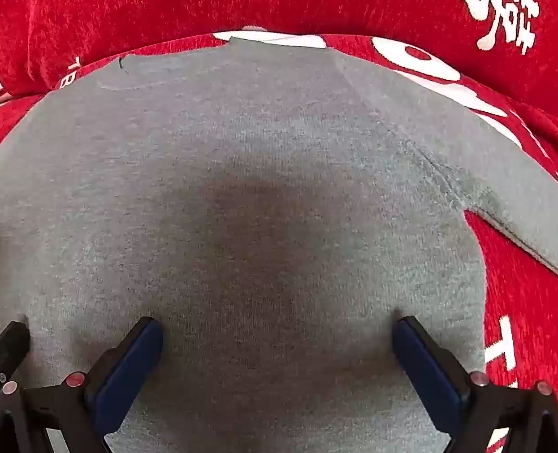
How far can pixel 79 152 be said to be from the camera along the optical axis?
149mm

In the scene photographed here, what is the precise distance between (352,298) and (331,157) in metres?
0.074

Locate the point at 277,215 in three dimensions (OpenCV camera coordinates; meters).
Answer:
(-0.001, -0.005, 0.122)

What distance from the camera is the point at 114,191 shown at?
129 mm

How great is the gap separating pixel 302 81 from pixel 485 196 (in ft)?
0.486

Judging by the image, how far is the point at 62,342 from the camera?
0.090 metres

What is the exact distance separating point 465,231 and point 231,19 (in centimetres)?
30.5

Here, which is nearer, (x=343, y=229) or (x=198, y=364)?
(x=198, y=364)

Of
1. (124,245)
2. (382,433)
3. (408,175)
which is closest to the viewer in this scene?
(382,433)

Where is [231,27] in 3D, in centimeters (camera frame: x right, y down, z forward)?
(-5.3, -23.1, 25.4)

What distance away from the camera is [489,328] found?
103mm

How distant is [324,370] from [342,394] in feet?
0.041

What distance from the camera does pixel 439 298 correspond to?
104 mm

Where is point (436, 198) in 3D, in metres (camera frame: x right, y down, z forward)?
(0.083, -0.016, 0.128)

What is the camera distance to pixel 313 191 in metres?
0.128

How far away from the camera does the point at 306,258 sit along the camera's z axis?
113mm

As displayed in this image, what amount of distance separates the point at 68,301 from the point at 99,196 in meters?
0.058

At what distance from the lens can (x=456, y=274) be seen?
108 mm

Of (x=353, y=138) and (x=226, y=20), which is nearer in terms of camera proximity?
(x=353, y=138)

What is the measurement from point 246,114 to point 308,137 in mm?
44

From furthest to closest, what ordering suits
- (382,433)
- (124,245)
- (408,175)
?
1. (408,175)
2. (124,245)
3. (382,433)

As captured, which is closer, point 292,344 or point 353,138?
point 292,344

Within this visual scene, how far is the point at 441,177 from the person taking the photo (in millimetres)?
137
